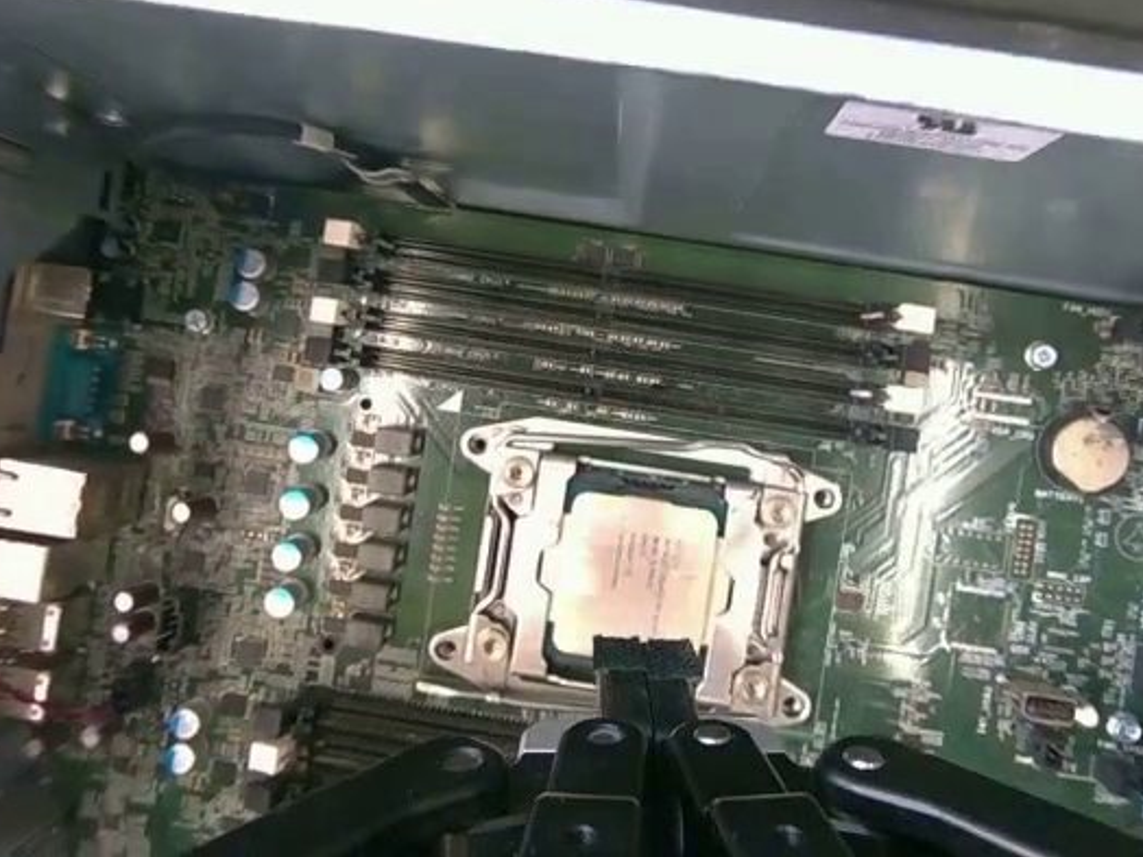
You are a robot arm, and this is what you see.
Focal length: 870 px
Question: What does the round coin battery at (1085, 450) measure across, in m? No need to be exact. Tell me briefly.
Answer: Somewhere near 0.02 m.

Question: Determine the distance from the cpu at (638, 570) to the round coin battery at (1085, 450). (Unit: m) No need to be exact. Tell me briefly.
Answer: approx 0.12 m

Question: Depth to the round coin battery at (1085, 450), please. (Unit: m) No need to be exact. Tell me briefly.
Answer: 0.23 m from the camera.

